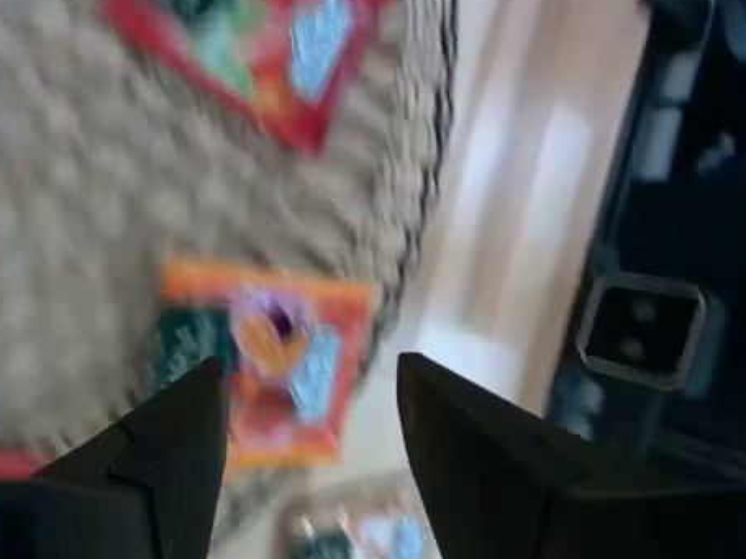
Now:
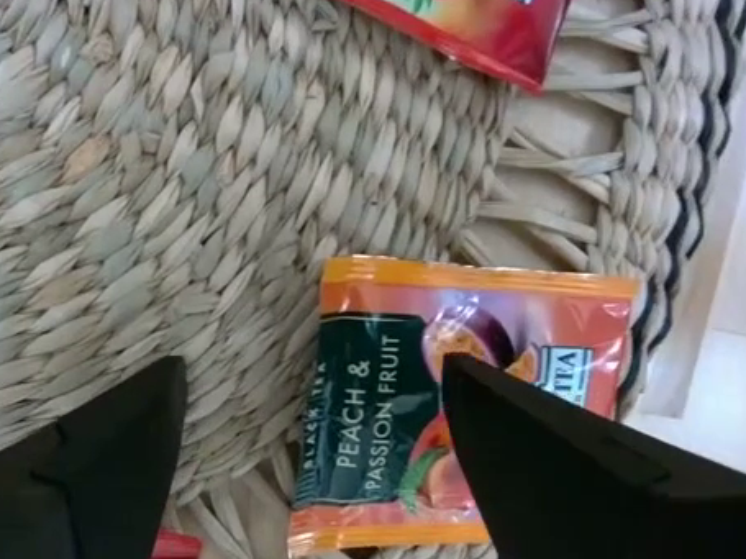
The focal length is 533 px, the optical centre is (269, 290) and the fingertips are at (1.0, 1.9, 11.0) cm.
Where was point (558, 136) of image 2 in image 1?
[331, 186]
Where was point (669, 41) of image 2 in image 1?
[404, 133]
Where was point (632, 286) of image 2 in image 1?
[371, 290]
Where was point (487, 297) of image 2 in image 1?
[276, 293]
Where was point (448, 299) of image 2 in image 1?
[250, 293]
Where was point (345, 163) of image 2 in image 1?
[187, 191]
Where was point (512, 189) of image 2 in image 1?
[300, 219]
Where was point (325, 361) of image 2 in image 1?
[165, 330]
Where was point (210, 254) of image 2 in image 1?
[79, 250]
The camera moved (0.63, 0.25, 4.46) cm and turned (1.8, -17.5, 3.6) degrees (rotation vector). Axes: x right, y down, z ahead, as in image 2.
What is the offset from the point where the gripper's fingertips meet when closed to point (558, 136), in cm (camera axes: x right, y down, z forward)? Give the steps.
Same point in image 1: (331, 186)
Lens distortion: small
Corrected for the turn = (331, 186) rotated by (-1.8, 17.5, -3.6) degrees = (500, 186)
Disparity in x = 500 − 558 = -58 px
Pixels from centre = 500 − 269 = 231 px
Depth = (focal length × move right − pixels from centre × move ahead) / disparity = (533 × 0.63 − 231 × 4.46) / (-58) = (335.79 − 1030.26) / (-58) = -694.47 / (-58) = 12.0 cm
Right of the camera = (x − centre x) × depth / focal length = (558 − 269) × 12.0 / 533 = 6.5 cm
Down from the camera = (y − centre y) × depth / focal length = (136 − 290) × 12.0 / 533 = -3.5 cm
From the fingertips = (right, down, depth) − fingertips = (6.5, -3.5, 12.0) − (1.0, 1.9, 11.0) = (5.5, -5.4, 1.0) cm
Between the fingers? no
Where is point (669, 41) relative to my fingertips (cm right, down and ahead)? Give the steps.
Same point in image 1: (404, 133)
Lens distortion: small
Corrected for the turn = (404, 133) rotated by (-1.8, 17.5, -3.6) degrees = (584, 117)
Disparity in x = 584 − 669 = -85 px
Pixels from centre = 584 − 269 = 315 px
Depth = (focal length × move right − pixels from centre × move ahead) / disparity = (533 × 0.63 − 315 × 4.46) / (-85) = (335.79 − 1404.9) / (-85) = -1069.11 / (-85) = 12.6 cm
Right of the camera = (x − centre x) × depth / focal length = (669 − 269) × 12.6 / 533 = 9.5 cm
Down from the camera = (y − centre y) × depth / focal length = (41 − 290) × 12.6 / 533 = -5.9 cm
From the fingertips = (right, down, depth) − fingertips = (9.5, -5.9, 12.6) − (1.0, 1.9, 11.0) = (8.5, -7.8, 1.6) cm
Between the fingers? no
